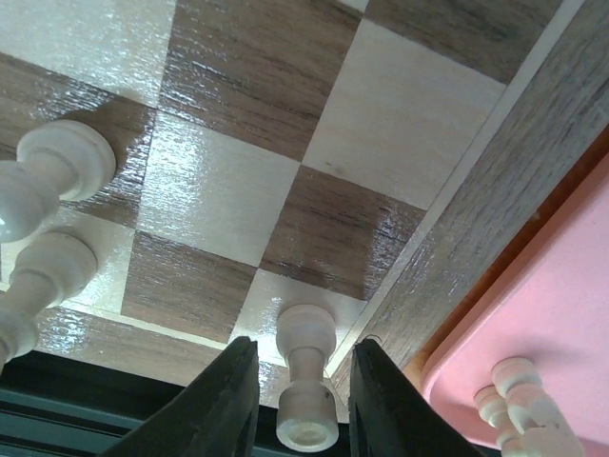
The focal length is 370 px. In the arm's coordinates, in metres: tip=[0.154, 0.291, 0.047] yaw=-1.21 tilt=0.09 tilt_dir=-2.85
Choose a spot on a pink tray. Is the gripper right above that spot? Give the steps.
Pink tray: at (544, 313)
Where the gripper would land: (309, 360)
Error right in the picture ≈ 0.082 m
Error up in the picture ≈ -0.015 m, ignoring height (the point only appears above the landing spot because of the viewpoint)
Picture right, in the arm's axes = (cos(yaw), sin(yaw)) = (cos(-1.21), sin(-1.21)) = (0.353, -0.936)
Picture up, in the arm's axes = (-sin(yaw), cos(yaw)) = (0.936, 0.353)
Move = error right × picture right + error up × picture up = 0.082 × (0.353, -0.936) + (-0.015) × (0.936, 0.353) = (0.015, -0.082) m
Target = tip + move = (0.154, 0.291) + (0.015, -0.082) = (0.169, 0.209) m
Length of the move = √(0.015² + (-0.082)²) = 0.083 m
Lined up (within 0.02 m)? 0.083 ≥ 0.02, so no
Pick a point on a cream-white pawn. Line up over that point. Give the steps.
Cream-white pawn: at (67, 161)
Where the gripper would land: (309, 360)
Error right in the picture ≈ -0.045 m
Error up in the picture ≈ 0.054 m
Picture right, in the arm's axes = (cos(yaw), sin(yaw)) = (cos(-1.21), sin(-1.21)) = (0.353, -0.936)
Picture up, in the arm's axes = (-sin(yaw), cos(yaw)) = (0.936, 0.353)
Move = error right × picture right + error up × picture up = -0.045 × (0.353, -0.936) + 0.054 × (0.936, 0.353) = (0.035, 0.061) m
Target = tip + move = (0.154, 0.291) + (0.035, 0.061) = (0.189, 0.352) m
Length of the move = √(0.035² + 0.061²) = 0.070 m
Lined up before the move (within 0.02 m)? 0.070 ≥ 0.02, so no
